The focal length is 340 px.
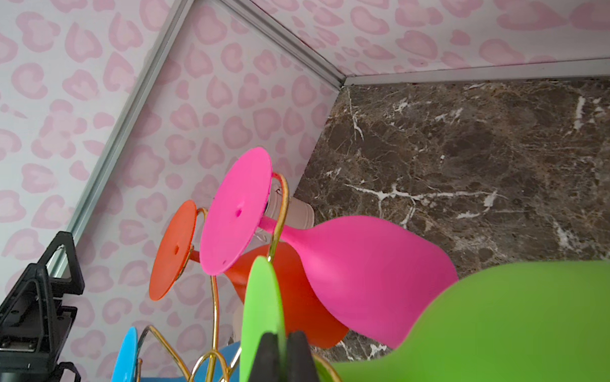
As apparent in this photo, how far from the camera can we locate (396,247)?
24.1 cm

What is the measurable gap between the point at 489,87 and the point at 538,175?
0.488 ft

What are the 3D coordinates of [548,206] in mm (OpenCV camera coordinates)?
(265, 14, 397)

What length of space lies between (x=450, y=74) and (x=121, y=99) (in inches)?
24.07

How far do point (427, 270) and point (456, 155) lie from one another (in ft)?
1.003

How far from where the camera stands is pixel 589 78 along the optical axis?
1.367 ft

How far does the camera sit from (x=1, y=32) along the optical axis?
52.0 cm

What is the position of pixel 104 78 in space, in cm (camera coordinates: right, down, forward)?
(-38.8, -20.3, 61.2)

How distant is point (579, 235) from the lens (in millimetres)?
368

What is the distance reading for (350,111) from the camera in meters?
0.741

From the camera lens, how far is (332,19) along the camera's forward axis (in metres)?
0.613

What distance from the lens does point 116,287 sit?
2.369 feet

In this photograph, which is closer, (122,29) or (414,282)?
(414,282)

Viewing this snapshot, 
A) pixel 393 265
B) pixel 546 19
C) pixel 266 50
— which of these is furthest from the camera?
pixel 266 50

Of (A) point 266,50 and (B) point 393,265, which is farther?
(A) point 266,50

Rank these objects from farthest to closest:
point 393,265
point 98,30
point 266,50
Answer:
1. point 266,50
2. point 98,30
3. point 393,265

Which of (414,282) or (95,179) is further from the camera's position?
(95,179)

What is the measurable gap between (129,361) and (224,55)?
0.601m

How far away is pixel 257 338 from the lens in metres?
0.111

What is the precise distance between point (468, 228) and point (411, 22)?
0.969 ft

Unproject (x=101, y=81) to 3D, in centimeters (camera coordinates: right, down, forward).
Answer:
(-39.3, -19.8, 61.1)

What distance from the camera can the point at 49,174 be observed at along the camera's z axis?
0.608 m

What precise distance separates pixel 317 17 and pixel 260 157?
1.715 ft
